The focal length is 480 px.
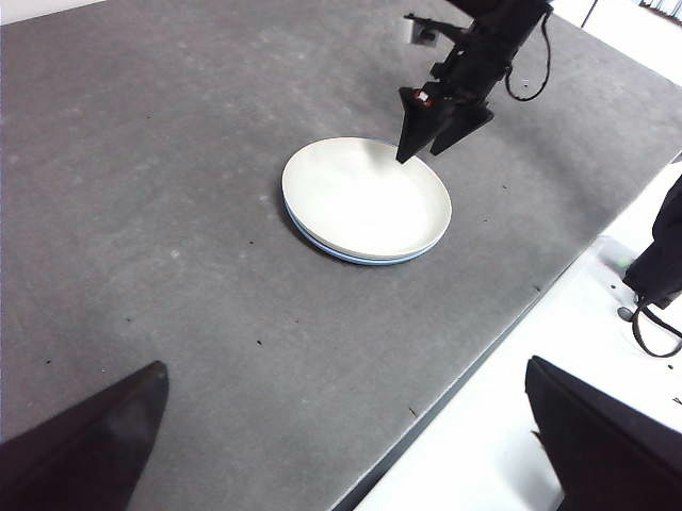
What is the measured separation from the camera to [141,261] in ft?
1.637

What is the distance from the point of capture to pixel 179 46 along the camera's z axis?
72.9 centimetres

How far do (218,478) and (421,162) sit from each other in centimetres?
42.4

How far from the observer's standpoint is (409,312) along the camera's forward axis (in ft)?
1.683

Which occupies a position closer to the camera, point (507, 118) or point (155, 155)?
point (155, 155)

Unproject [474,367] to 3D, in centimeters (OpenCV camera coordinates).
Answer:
(12.7, 11.3, 49.0)

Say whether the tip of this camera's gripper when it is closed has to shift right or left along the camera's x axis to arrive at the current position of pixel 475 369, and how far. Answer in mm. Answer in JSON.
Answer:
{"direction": "right", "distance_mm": 126}

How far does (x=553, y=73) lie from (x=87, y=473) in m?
0.926

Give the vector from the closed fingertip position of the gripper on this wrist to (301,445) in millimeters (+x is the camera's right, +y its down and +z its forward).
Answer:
(-42, 134, 293)

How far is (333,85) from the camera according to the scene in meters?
0.730

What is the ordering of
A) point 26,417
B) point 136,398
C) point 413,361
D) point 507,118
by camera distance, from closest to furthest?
point 136,398
point 26,417
point 413,361
point 507,118

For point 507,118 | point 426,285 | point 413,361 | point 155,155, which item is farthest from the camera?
point 507,118

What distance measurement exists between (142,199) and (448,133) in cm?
36.6

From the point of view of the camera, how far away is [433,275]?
54.8cm

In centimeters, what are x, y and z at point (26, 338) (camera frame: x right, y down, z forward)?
(-28.9, 7.4, 43.5)

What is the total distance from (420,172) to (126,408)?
1.790 feet

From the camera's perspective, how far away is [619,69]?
2.912 ft

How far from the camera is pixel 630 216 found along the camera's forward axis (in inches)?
25.64

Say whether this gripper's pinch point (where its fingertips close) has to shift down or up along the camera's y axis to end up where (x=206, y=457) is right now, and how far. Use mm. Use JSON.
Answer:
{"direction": "down", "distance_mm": 136}

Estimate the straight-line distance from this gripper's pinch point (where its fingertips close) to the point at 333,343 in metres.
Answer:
0.359

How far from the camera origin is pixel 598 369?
0.503 meters

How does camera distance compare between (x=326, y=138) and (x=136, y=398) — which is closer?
(x=136, y=398)

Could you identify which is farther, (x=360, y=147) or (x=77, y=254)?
(x=360, y=147)

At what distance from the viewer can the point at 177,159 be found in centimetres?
59.2

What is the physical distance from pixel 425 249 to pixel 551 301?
15.4 cm

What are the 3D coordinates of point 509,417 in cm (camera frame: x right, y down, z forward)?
(15.2, 15.3, 45.9)

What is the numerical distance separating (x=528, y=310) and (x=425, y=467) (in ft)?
0.714
